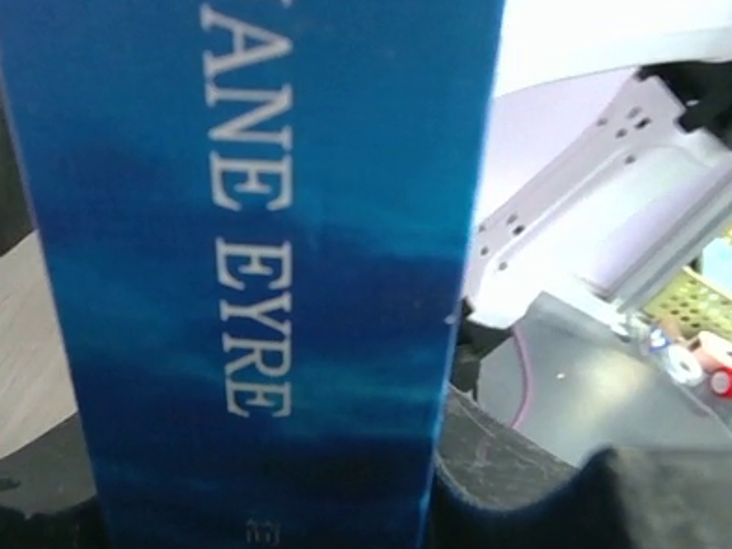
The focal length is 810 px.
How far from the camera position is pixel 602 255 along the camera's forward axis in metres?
0.932

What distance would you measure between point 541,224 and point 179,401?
49.0 centimetres

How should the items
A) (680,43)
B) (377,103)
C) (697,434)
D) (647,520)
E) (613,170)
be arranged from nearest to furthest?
(647,520)
(377,103)
(680,43)
(613,170)
(697,434)

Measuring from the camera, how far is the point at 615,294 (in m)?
0.948

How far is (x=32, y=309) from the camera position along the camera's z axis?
1.918 ft

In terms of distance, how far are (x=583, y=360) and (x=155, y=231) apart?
2.788 ft

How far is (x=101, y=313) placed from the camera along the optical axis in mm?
68

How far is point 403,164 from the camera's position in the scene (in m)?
0.061

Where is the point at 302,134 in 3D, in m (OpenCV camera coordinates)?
(-0.005, -0.010, 0.059)

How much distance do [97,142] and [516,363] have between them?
77.8cm

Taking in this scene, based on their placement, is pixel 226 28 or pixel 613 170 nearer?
pixel 226 28

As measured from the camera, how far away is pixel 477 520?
0.034m

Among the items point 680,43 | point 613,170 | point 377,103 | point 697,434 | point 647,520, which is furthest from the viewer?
point 697,434

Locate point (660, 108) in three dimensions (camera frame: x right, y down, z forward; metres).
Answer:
(0.176, -0.100, 0.493)

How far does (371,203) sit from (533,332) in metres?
0.823

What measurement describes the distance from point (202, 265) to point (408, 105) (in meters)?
0.022

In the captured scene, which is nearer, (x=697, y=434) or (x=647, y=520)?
(x=647, y=520)

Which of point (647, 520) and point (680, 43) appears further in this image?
point (680, 43)

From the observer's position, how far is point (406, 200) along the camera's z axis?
0.062m

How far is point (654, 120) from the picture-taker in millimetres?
496

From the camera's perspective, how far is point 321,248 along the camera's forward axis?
6.5 centimetres

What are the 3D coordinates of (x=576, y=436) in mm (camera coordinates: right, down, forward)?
(196, 151, 788)
